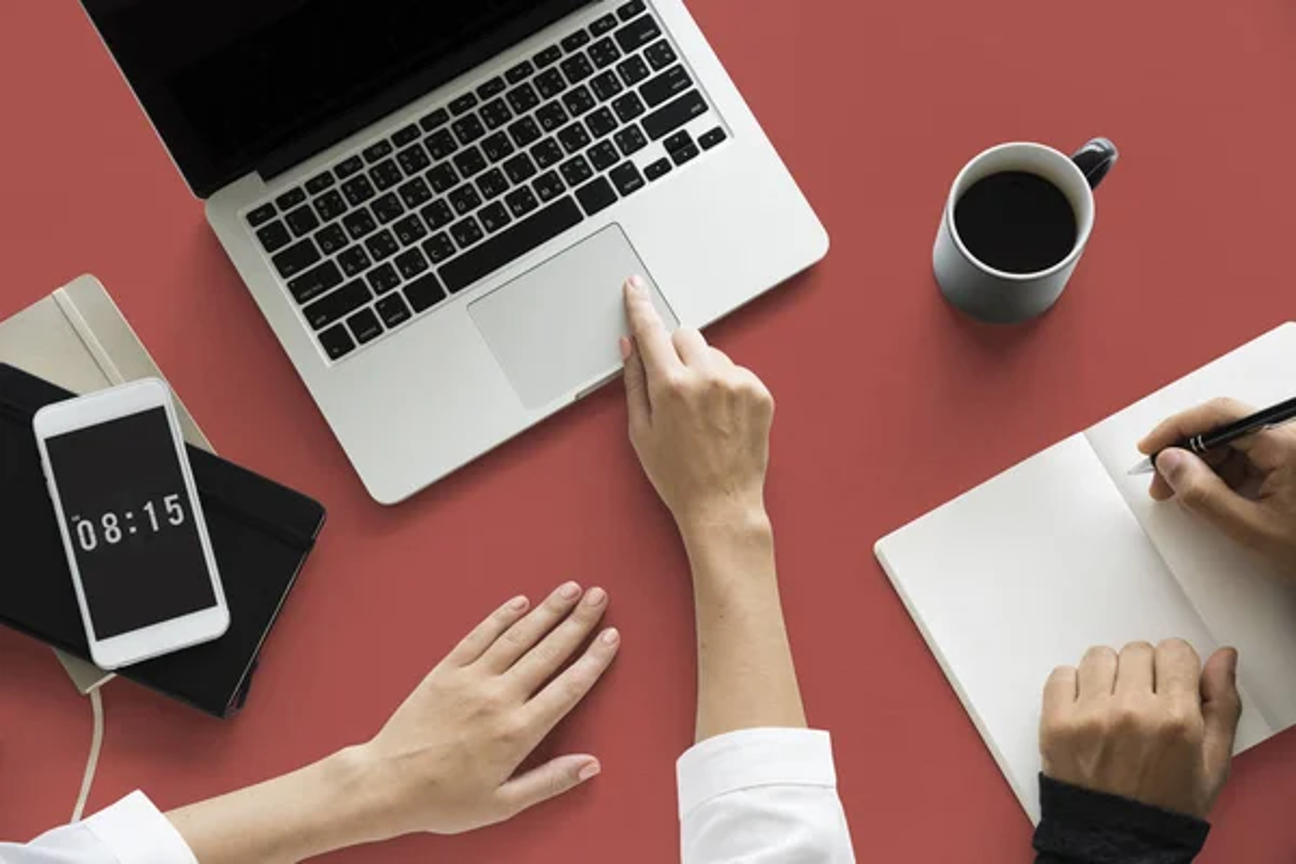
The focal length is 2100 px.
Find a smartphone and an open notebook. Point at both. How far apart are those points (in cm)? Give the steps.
Smartphone: pixel (130, 523), depth ~ 122.5 cm
Open notebook: pixel (1094, 571), depth ~ 124.0 cm
Gap across the image ~ 56.7 cm
Depth gap = 124.0 - 122.5 = 1.5 cm
Distance = sqrt(gap across the image**2 + depth gap**2) = sqrt(56.7**2 + 1.5**2) = 56.7 cm
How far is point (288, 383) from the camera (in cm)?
127.1
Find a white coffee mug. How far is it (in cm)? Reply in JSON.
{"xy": [1018, 286], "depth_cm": 121.1}
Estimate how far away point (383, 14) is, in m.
1.192
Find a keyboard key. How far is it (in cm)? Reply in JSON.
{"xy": [510, 245], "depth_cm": 125.0}
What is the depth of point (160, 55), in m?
1.139
